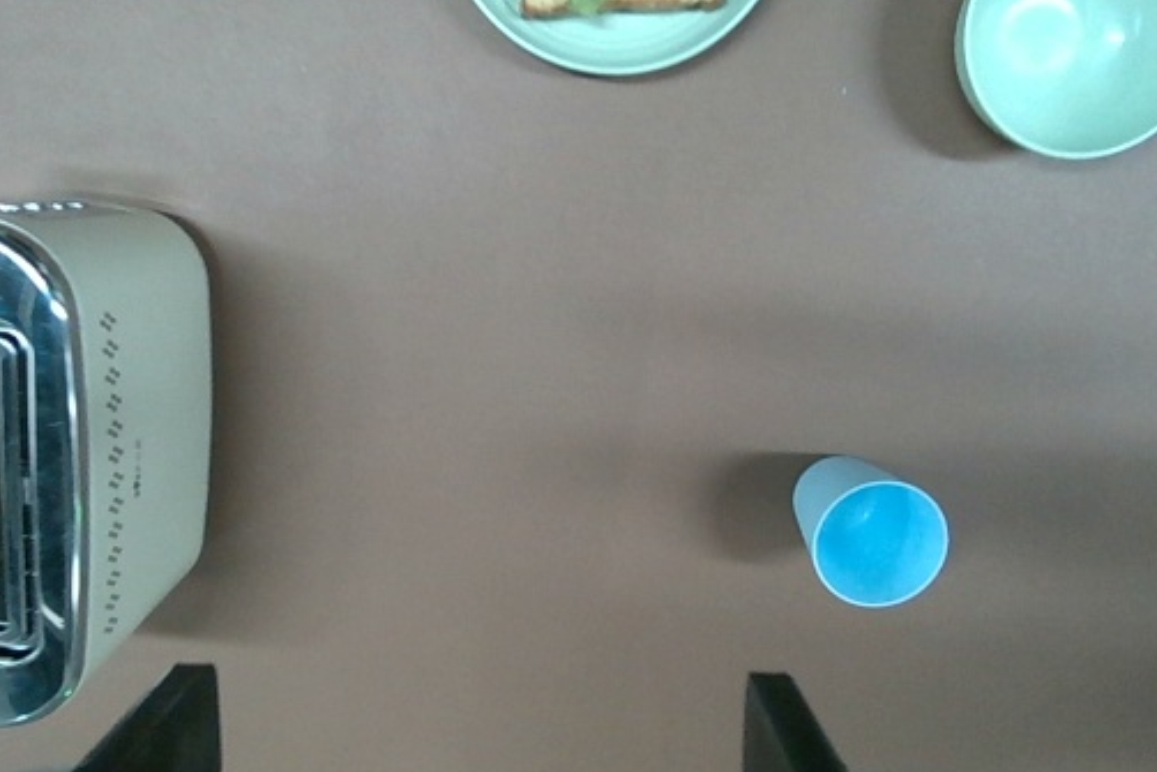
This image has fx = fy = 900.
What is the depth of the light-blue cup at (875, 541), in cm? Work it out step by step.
Actual size: about 9.2 cm
Endpoints: (793, 500), (940, 573)
Apparent size = sqrt((940 - 793)^2 + (573 - 500)^2) = 164 px
Distance from the camera = focal length * actual size / apparent size = 900 * 9.2 / 164 = 50.5 cm
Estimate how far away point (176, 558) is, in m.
0.540
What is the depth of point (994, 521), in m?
0.589
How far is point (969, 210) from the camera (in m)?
0.546
